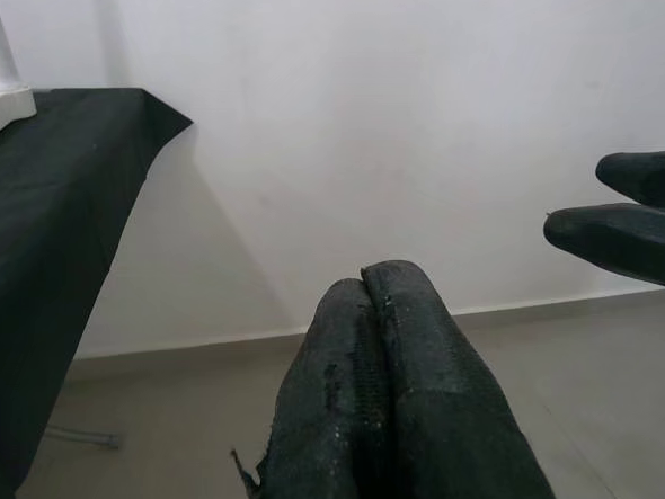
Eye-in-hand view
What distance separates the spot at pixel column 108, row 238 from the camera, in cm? 52.7 centimeters.
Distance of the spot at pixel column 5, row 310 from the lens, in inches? 12.6 inches.
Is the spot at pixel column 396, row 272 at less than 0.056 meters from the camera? No.
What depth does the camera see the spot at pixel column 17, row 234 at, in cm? 37.0 centimeters.
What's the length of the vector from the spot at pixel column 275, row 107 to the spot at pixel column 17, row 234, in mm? 572 millimeters.
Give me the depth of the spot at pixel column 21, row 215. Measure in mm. 398 millimeters.
